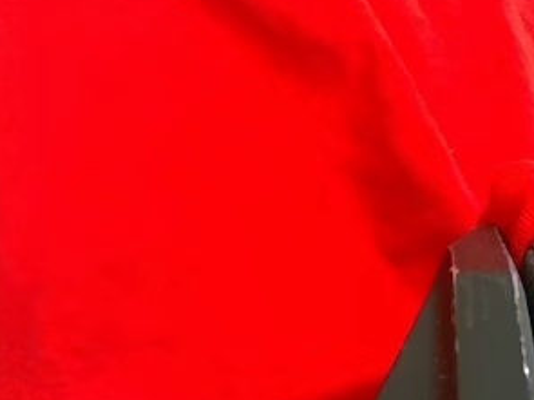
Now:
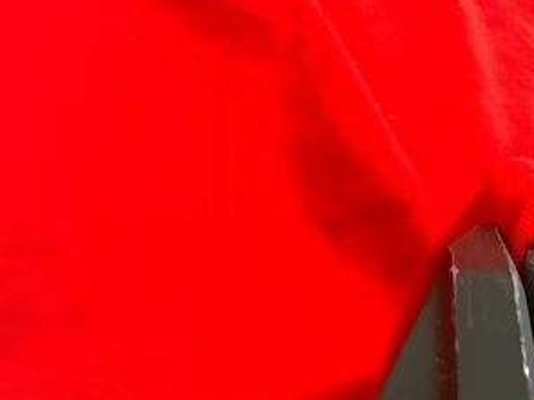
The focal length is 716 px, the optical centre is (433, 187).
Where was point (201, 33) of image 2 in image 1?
[276, 65]
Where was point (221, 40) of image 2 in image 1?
[295, 73]
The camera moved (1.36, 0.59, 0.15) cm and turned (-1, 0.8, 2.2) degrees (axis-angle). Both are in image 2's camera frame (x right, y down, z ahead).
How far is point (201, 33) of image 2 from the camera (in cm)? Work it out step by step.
In image 1: (276, 65)
Lens distortion: small
Corrected for the turn = (276, 65) rotated by (1, -0.8, -2.2) degrees = (260, 58)
Parallax in x = 260 − 201 = 59 px
Pixels from centre = 260 − 433 = -173 px
Depth = (focal length × move right − pixels from centre × move ahead) ÷ parallax = (716 × 1.36 − (-173) × 0.15) ÷ 59 = (973.76 − (-25.95)) ÷ 59 = 999.71 ÷ 59 = 16.9 cm
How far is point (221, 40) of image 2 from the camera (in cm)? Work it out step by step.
In image 1: (295, 73)
Lens distortion: small
Corrected for the turn = (295, 73) rotated by (1, -0.8, -2.2) degrees = (280, 65)
Parallax in x = 280 − 221 = 59 px
Pixels from centre = 280 − 433 = -153 px
Depth = (focal length × move right − pixels from centre × move ahead) ÷ parallax = (716 × 1.36 − (-153) × 0.15) ÷ 59 = (973.76 − (-22.95)) ÷ 59 = 996.71 ÷ 59 = 16.9 cm
